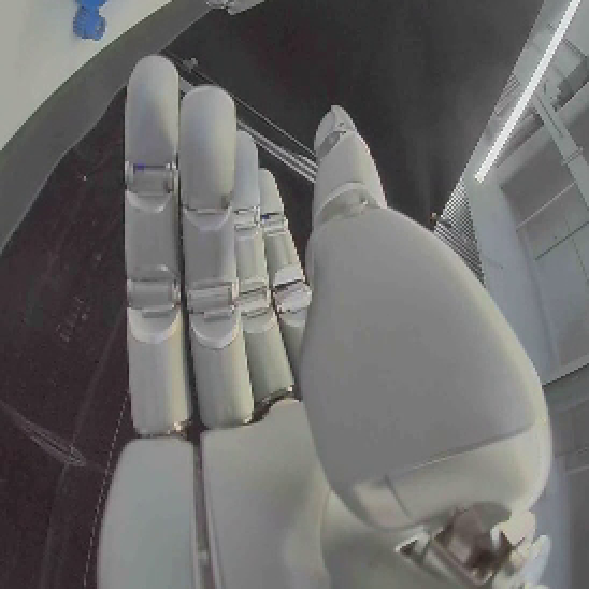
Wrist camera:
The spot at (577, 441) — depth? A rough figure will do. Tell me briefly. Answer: Close to 126 cm.
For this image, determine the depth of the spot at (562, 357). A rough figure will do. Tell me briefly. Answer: About 163 cm from the camera.
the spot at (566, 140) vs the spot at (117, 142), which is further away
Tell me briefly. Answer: The spot at (566, 140) is further.
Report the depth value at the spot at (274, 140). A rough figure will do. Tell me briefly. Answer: 92 cm.
